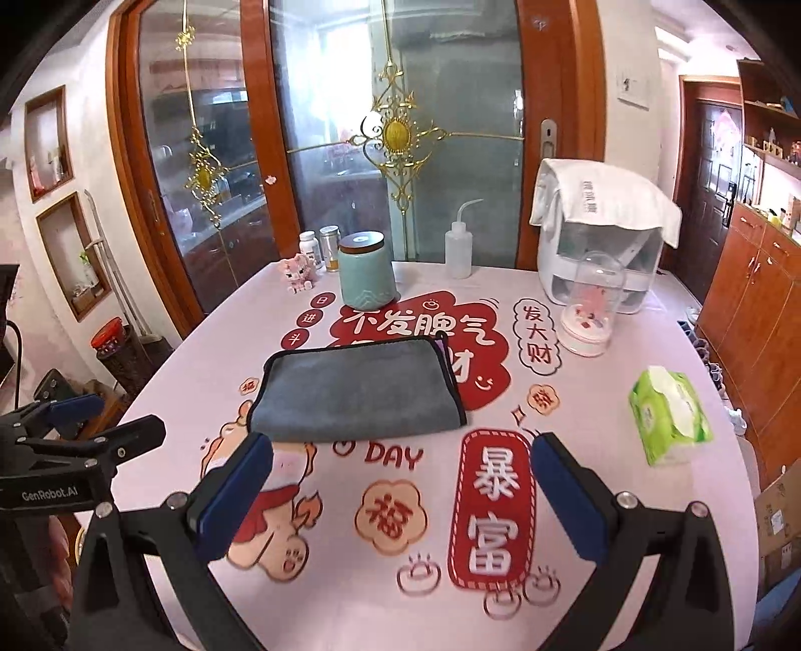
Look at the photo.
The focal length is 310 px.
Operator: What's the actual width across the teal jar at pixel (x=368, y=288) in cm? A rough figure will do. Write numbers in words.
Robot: ten centimetres
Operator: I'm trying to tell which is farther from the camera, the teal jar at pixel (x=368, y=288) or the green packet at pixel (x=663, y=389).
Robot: the teal jar
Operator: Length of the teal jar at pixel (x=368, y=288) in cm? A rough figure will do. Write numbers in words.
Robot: sixteen centimetres
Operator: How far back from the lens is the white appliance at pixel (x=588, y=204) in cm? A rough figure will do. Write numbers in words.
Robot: forty-two centimetres
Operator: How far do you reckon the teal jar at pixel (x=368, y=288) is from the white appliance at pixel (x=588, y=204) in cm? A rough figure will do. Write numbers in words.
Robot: forty-four centimetres
